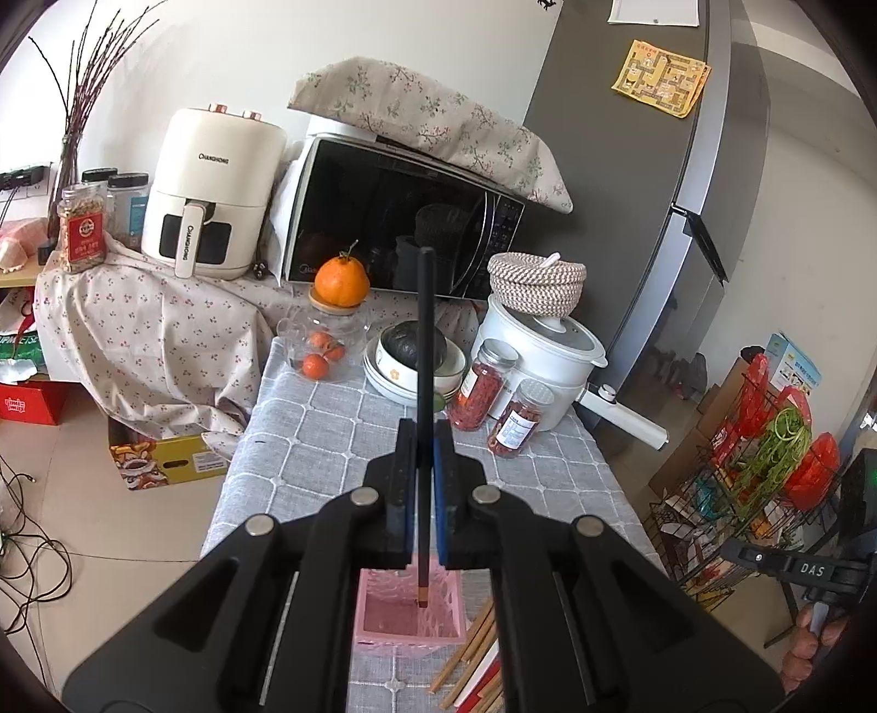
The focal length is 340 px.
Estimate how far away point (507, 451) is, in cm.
48.7
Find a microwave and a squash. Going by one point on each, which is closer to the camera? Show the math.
Microwave: at (382, 199), depth: about 51.4 cm
Squash: at (342, 281), depth: about 45.0 cm
Depths: 45.0 < 51.4
Answer: squash
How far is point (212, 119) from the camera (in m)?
0.353
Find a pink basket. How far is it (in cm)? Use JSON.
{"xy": [391, 620], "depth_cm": 23.2}
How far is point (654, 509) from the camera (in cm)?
58.7
